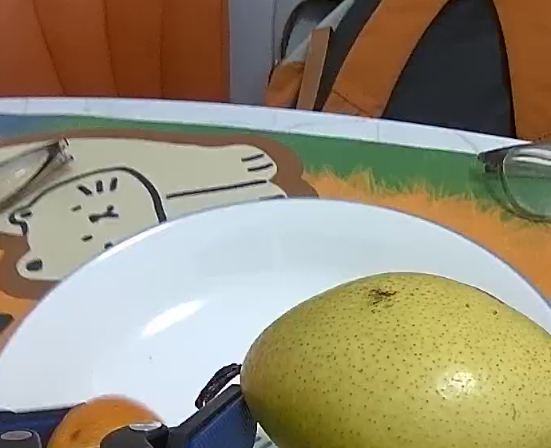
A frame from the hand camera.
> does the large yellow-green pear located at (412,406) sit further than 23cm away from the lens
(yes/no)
no
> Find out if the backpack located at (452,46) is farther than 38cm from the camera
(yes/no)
yes
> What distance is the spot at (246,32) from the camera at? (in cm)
roughly 103cm
